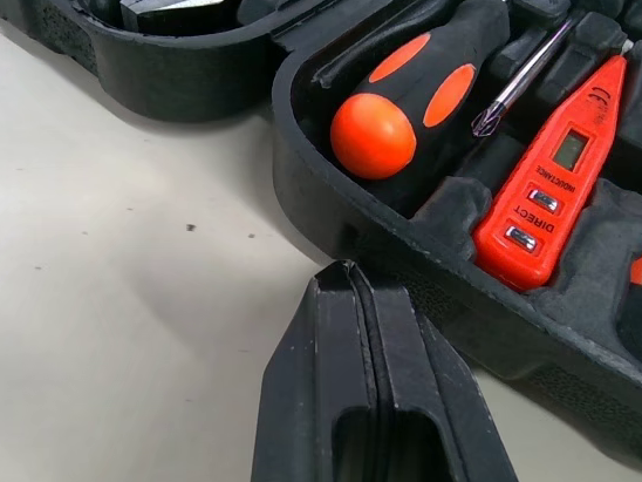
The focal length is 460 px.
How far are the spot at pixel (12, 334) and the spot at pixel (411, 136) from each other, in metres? about 0.095 m
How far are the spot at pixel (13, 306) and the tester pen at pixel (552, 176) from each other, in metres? about 0.125 m
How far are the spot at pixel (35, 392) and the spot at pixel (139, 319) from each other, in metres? about 0.023 m
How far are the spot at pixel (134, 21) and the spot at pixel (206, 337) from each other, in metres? about 0.081 m
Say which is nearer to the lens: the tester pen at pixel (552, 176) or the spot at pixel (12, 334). the spot at pixel (12, 334)
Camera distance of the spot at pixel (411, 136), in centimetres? about 10.8 cm
